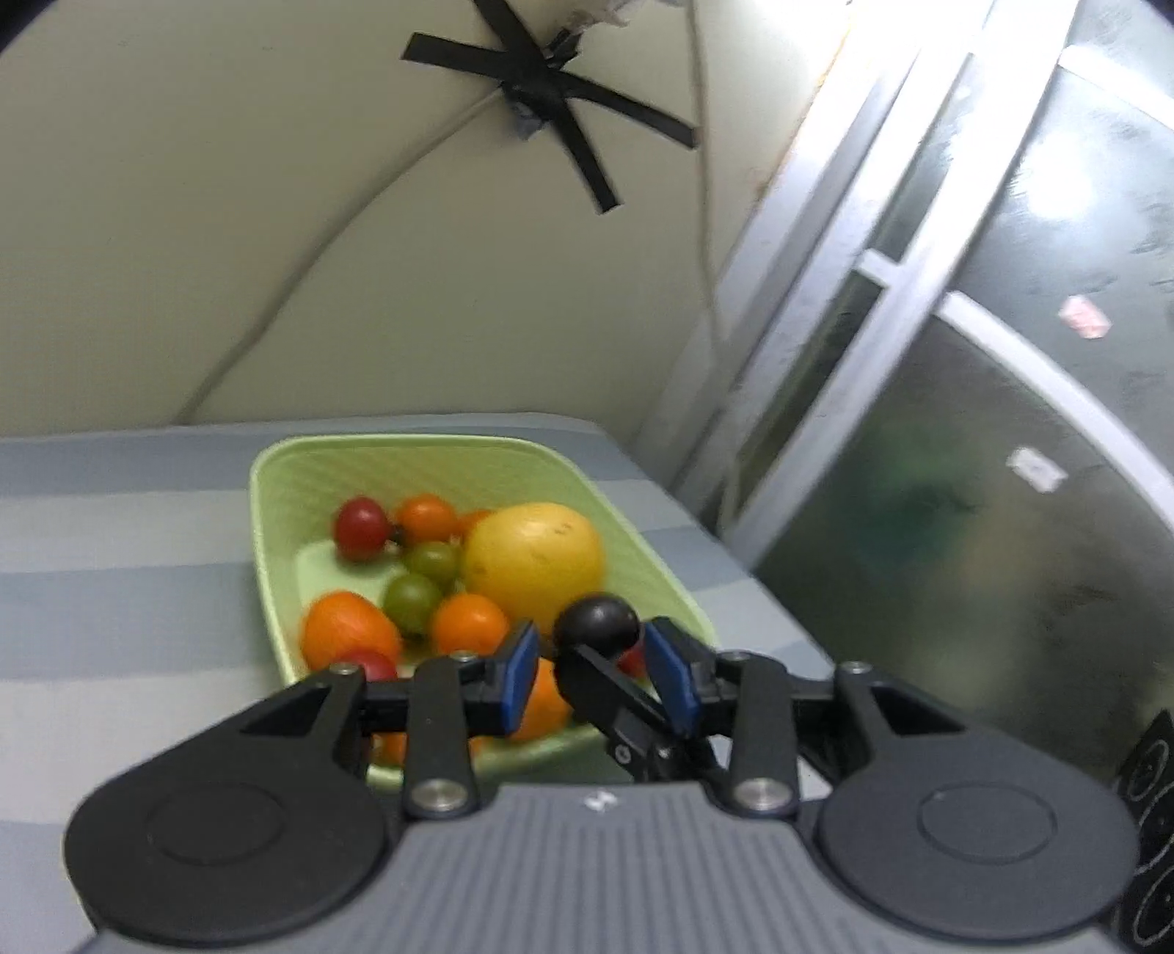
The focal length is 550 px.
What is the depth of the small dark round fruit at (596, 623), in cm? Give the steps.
Actual size ≈ 1.6 cm
Opposite edges: (594, 649), (600, 594)
Size in the image = √((600 − 594)² + (649 − 594)²) = 55 px
Depth = focal length × actual size ÷ size in the image = 550 × 1.6 ÷ 55 = 16.0 cm
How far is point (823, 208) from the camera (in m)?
0.417
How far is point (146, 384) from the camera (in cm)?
25.2
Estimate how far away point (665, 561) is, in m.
0.364
